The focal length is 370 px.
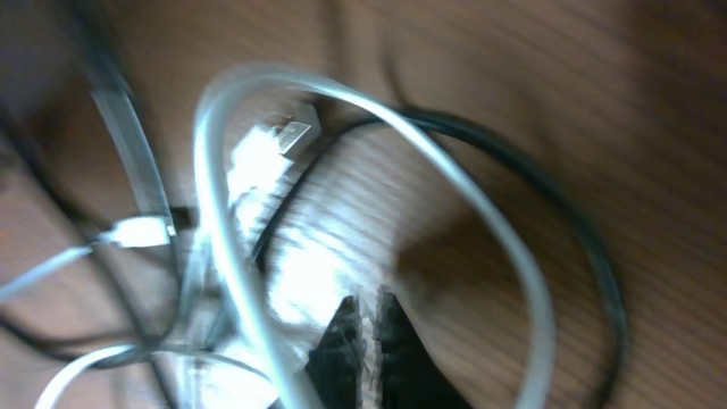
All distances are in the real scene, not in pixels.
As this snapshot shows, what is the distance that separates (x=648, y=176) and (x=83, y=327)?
199mm

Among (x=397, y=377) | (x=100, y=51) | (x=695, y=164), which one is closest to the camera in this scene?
(x=397, y=377)

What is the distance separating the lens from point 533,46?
0.312ft

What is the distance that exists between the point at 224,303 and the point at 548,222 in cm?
10.7

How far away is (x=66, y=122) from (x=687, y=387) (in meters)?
0.21

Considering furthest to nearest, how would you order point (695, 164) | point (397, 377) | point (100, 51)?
point (100, 51) → point (695, 164) → point (397, 377)

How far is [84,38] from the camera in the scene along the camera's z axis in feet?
0.40

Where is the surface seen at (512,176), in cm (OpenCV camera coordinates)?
(4.2, -0.7, 10.2)

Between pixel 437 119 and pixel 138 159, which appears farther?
pixel 138 159

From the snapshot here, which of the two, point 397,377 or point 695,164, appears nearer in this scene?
point 397,377

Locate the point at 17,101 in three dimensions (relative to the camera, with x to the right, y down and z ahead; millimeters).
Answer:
(-123, -36, 131)

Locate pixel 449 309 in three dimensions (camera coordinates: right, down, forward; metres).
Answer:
(0.027, 0.033, 0.113)

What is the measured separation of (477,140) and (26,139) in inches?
6.19

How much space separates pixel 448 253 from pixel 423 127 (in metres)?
0.04

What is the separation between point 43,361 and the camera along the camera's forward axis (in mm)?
152

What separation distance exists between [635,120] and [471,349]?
0.08 m

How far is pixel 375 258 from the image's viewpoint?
11.4cm

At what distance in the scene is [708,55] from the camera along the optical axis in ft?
0.29

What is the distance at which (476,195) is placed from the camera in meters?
0.10

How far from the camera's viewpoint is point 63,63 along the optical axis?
12.4 centimetres

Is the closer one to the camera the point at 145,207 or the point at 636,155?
the point at 636,155

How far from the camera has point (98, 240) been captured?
0.14m

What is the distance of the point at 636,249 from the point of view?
0.324 ft
